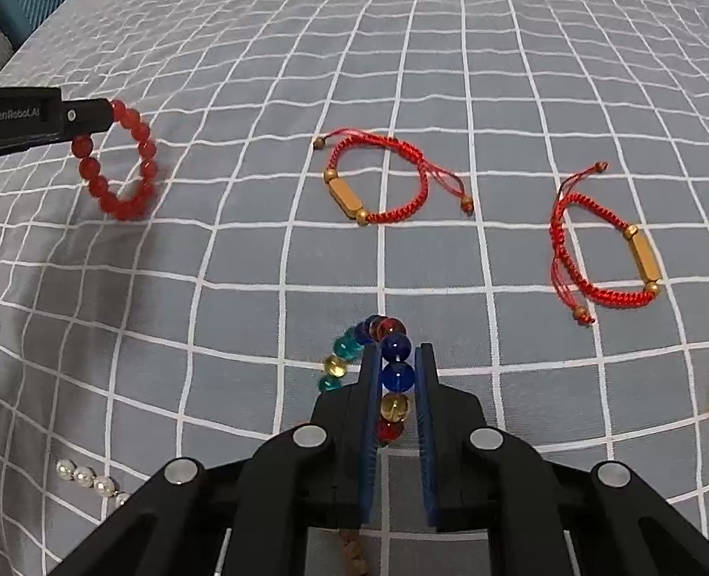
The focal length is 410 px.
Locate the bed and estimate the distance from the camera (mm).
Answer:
(459,21), 314 mm

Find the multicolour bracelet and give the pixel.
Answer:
(355, 353)

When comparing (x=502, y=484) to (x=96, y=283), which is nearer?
(x=502, y=484)

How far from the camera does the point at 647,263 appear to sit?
0.170 metres

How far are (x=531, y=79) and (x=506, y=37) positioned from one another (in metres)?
0.073

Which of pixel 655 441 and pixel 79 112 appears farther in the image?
pixel 79 112

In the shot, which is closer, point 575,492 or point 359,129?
point 575,492

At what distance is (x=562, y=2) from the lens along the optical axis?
0.330 m

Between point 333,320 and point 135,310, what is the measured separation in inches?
4.57

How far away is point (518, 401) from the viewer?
0.161 meters

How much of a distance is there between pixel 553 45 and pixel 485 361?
0.941 feet

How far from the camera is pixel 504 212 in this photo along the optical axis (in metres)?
0.201

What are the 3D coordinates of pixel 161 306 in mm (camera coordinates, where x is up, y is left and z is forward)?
(-11, 106, 209)

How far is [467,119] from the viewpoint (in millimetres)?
240

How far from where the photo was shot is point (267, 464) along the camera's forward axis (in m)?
0.068

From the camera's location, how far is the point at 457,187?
8.35 inches

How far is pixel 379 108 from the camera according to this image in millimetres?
257

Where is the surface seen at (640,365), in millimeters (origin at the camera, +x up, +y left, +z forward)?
(-38, -130, 155)

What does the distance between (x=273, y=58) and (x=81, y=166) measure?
7.85 inches

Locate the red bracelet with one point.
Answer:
(121, 169)
